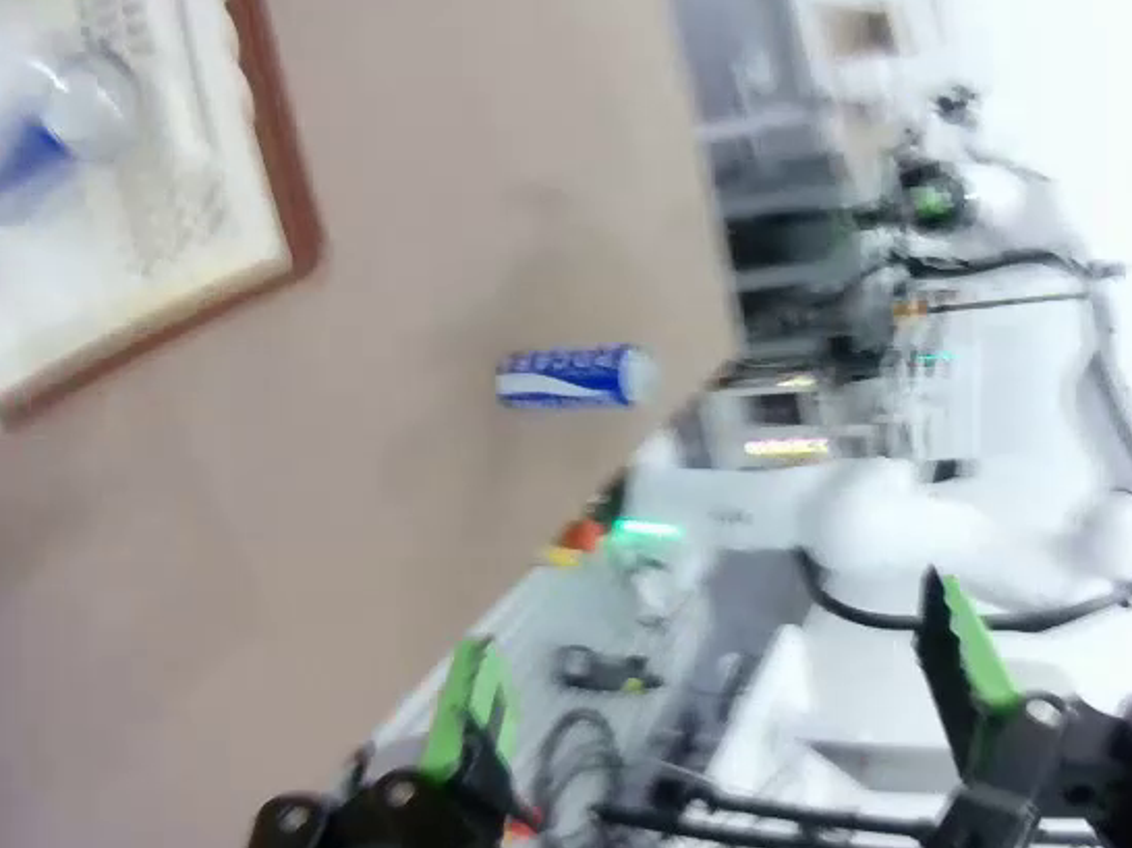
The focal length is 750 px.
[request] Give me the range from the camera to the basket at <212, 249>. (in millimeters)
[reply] about 270 millimeters
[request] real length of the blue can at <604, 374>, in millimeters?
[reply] about 139 millimeters
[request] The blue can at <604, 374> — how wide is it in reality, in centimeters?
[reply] about 4.8 centimeters
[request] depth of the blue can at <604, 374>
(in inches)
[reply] about 23.6 inches
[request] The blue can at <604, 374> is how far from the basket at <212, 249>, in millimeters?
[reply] about 360 millimeters
